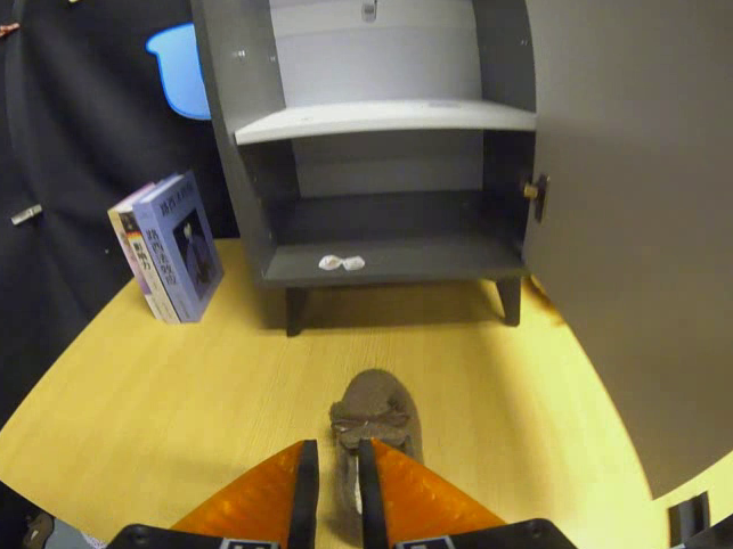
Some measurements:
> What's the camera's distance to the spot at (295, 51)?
51.9 centimeters or so.
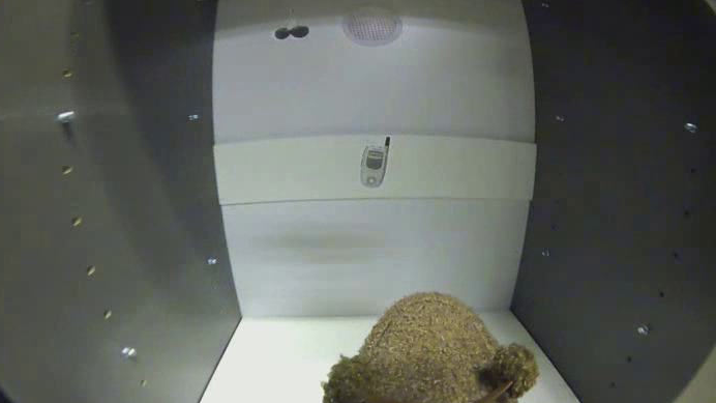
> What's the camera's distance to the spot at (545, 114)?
30.3 centimeters or so.
